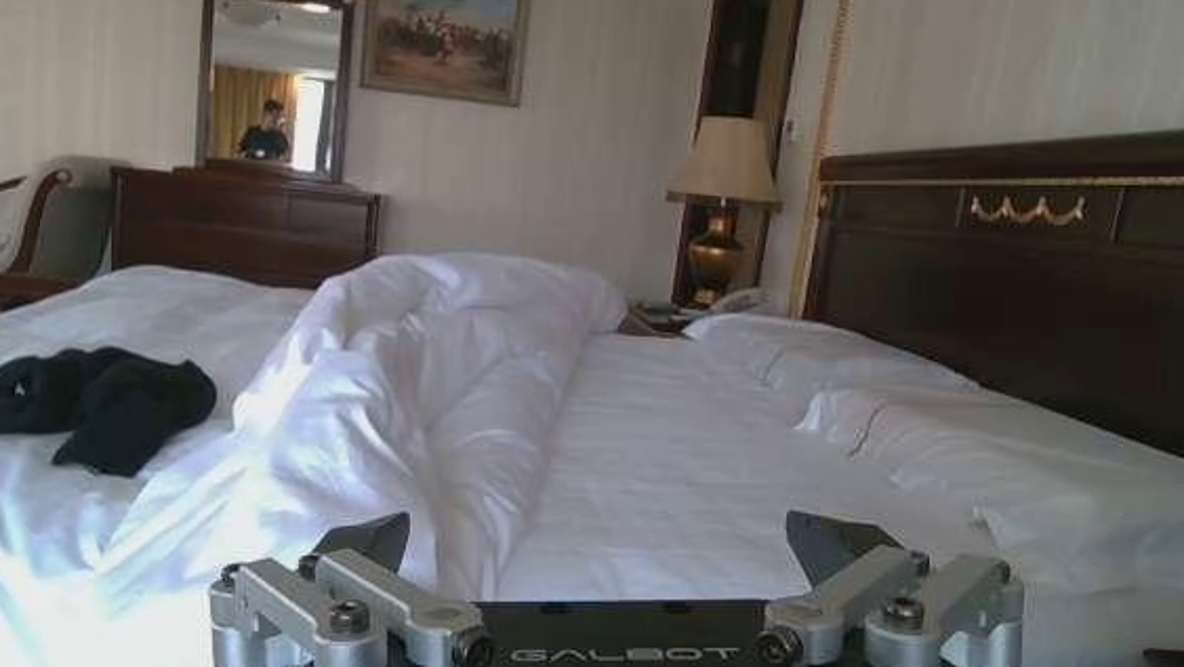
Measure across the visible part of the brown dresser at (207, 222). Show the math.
Physical span: about 114.3 cm
Endpoints: (113, 216), (377, 235)
Span in the image = sqrt((377 - 113)^2 + (235 - 216)^2) = 265 px
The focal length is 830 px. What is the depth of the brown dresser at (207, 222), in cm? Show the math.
Depth = focal length * physical span / span in the image = 830 * 114.3 / 265 = 358.0 cm
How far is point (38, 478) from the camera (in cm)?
85.2
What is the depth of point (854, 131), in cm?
262.5
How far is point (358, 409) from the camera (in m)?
0.638
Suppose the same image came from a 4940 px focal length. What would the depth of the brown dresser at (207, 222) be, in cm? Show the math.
Depth = focal length * physical span / span in the image = 4940 * 114.3 / 265 = 2130.7 cm
